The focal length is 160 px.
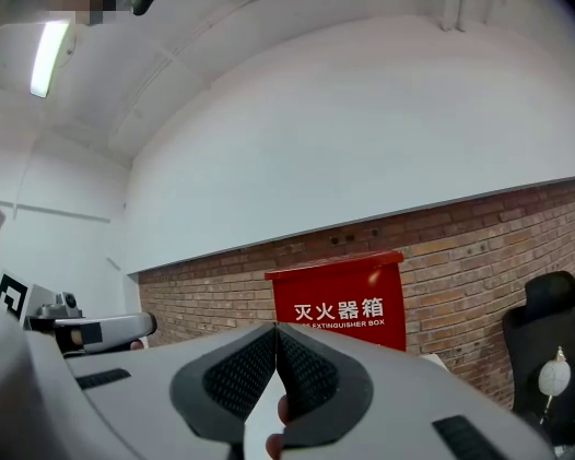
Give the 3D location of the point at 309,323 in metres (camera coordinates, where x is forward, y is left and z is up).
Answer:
(0.399, -0.061, -0.248)

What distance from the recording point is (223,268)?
104.4 cm

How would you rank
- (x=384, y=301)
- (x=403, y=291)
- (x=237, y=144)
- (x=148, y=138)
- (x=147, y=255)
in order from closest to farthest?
(x=384, y=301)
(x=403, y=291)
(x=237, y=144)
(x=147, y=255)
(x=148, y=138)

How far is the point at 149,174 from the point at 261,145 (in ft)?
4.965

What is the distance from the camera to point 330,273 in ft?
1.313

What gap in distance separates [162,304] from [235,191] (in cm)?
138.2

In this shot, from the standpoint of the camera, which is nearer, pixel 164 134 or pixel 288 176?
pixel 288 176

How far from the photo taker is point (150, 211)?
1.333m

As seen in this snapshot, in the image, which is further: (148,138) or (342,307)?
(148,138)

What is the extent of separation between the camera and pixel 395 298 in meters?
0.332

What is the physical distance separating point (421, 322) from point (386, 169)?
28.57 inches

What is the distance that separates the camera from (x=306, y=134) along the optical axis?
81.3 centimetres

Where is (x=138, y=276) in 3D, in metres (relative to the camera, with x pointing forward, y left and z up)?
(1.567, 1.845, -0.574)

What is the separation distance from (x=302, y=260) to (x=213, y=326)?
82.3cm

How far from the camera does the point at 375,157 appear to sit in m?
0.674

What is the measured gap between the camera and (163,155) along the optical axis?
1.393 m

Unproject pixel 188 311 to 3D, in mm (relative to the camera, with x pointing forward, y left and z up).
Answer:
(1137, 806, -670)

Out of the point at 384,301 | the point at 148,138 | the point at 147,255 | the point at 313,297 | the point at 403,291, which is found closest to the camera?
the point at 384,301

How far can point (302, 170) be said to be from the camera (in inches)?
31.34

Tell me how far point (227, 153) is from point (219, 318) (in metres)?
1.131

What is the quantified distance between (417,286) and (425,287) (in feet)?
0.146

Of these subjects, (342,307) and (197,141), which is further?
(197,141)

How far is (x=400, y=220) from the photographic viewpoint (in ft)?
2.295
